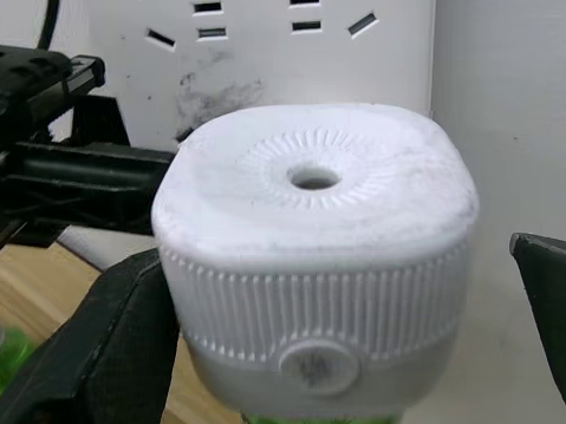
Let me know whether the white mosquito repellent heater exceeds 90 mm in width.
no

